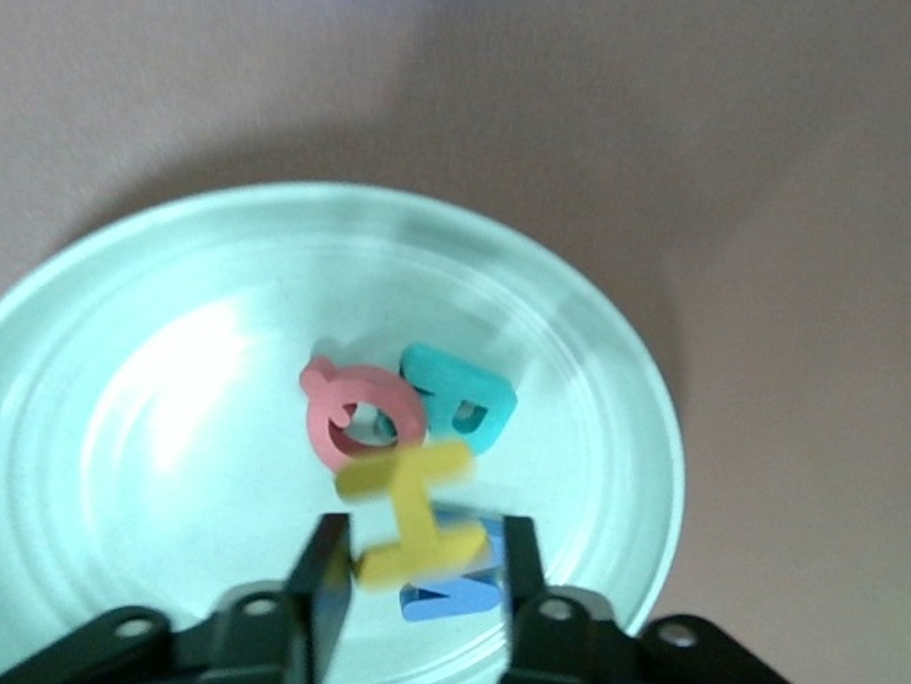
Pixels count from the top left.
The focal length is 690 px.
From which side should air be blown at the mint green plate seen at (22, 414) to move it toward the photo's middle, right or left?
Left
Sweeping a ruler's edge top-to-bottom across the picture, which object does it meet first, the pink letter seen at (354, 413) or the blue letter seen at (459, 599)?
The pink letter
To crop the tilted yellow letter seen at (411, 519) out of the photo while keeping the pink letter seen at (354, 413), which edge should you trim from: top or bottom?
Bottom
